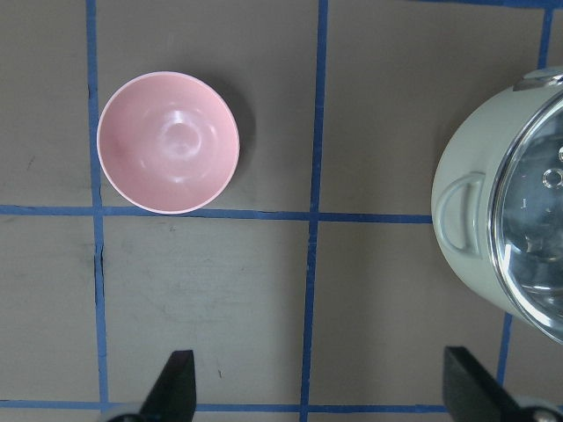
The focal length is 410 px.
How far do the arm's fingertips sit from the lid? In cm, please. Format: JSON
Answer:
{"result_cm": 36.5}
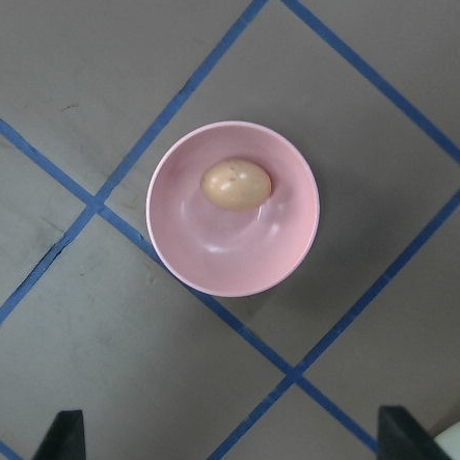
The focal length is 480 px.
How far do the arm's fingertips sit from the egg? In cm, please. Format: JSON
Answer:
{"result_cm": 23.6}
